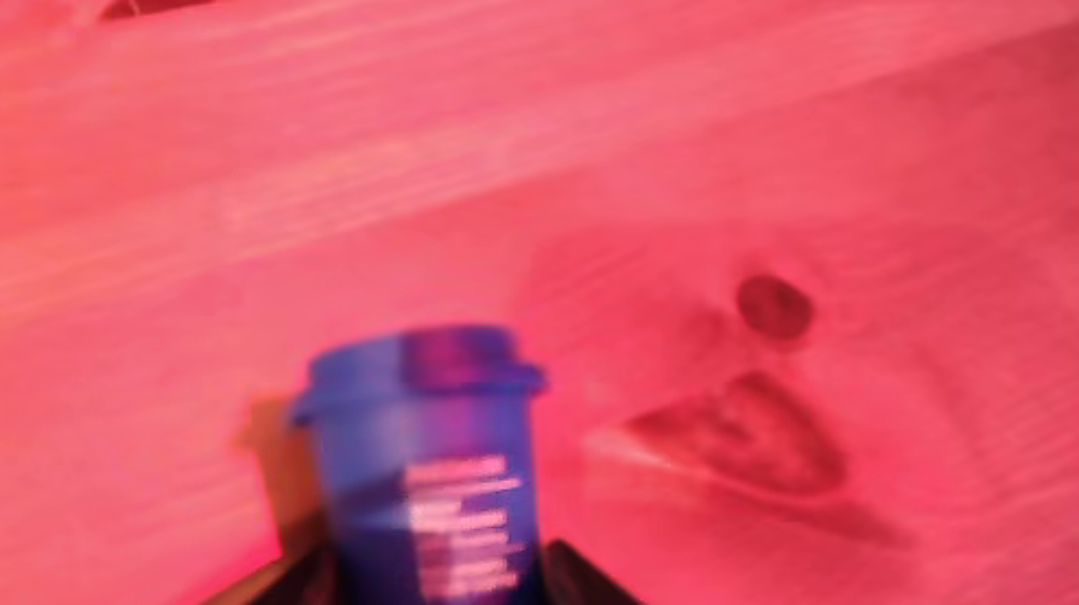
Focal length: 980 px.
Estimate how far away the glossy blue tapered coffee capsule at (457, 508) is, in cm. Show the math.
Real size ≈ 2.7 cm
Opposite edges: (324, 508), (534, 508)
Size in the image = 534 - 324 = 210 px
Distance from the camera = focal length × real size / size in the image = 980 × 2.7 / 210 = 12.6 cm
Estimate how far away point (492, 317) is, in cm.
16.4
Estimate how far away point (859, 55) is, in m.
0.209
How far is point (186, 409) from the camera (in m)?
0.146
